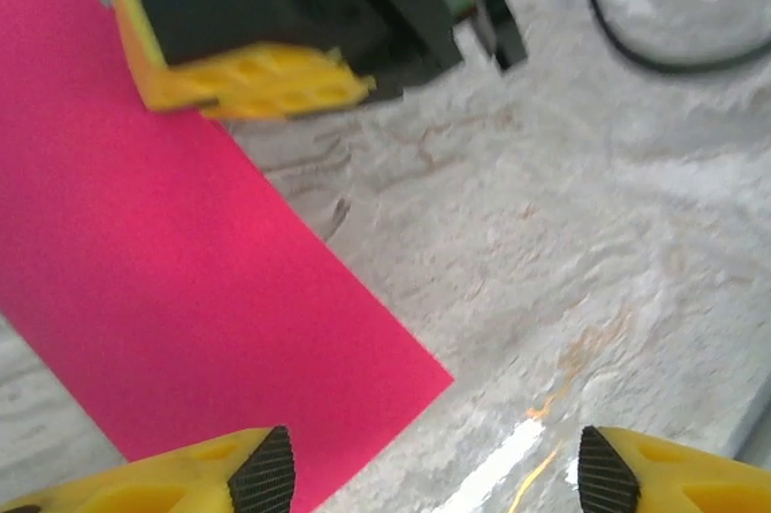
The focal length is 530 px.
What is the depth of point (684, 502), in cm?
6.4
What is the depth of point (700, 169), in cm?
29.7
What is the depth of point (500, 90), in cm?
26.0
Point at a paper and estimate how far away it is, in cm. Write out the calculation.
Location: (160, 277)
Endpoints: (28, 340), (237, 147)
Size in the image = sqrt((237 - 28)^2 + (340 - 147)^2) = 284 px
Physical size: about 9.5 cm
Depth = focal length * physical size / size in the image = 530 * 9.5 / 284 = 17.7 cm
